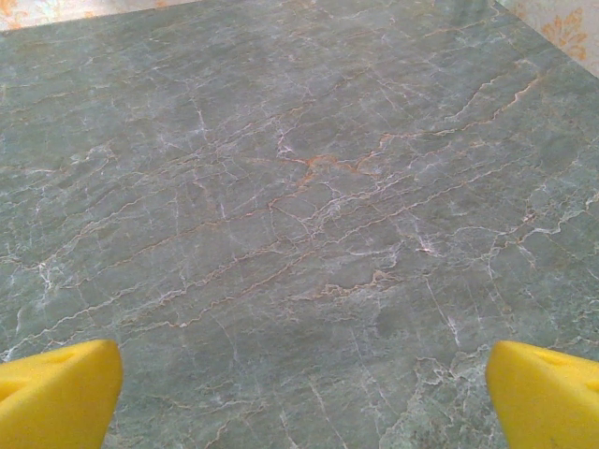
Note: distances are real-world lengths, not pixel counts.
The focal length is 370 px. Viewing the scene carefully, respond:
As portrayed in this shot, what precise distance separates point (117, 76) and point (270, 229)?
20.7 cm

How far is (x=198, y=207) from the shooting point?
0.663 feet

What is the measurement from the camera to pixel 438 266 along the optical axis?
6.74 inches

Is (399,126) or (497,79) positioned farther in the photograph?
(497,79)

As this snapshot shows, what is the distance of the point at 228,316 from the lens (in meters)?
0.16

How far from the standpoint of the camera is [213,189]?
0.688 ft

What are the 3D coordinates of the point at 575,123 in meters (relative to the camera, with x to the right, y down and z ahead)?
(0.170, -0.062, 0.226)

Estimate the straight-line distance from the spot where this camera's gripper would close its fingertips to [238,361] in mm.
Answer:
67

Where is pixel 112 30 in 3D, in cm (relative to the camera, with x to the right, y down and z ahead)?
(-18.0, -18.1, 34.3)

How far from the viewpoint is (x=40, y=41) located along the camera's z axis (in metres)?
0.34

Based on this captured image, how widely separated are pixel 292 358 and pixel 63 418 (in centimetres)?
8.9

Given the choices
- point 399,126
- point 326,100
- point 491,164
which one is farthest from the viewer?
point 326,100

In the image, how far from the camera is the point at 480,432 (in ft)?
0.42

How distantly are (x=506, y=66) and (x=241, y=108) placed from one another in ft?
0.65

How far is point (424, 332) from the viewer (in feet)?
0.50

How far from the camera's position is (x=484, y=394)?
0.450ft

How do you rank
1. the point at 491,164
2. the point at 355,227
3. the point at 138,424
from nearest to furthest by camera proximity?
the point at 138,424, the point at 355,227, the point at 491,164

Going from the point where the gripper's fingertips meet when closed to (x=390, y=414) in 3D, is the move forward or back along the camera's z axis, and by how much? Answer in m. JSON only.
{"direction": "forward", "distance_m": 0.041}

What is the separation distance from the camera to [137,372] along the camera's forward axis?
149 millimetres

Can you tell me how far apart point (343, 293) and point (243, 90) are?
17.6 cm

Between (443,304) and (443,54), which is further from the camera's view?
(443,54)

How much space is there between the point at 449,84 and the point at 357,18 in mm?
124

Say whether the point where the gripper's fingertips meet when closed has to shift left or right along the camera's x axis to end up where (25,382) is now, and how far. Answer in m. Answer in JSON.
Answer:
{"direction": "left", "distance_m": 0.055}

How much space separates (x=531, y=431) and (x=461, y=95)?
0.22 m

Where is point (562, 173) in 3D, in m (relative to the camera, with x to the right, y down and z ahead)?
(0.144, -0.027, 0.201)

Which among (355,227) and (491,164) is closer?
(355,227)

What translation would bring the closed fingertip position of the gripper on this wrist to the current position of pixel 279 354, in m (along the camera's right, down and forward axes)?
(-0.010, 0.020, 0.057)
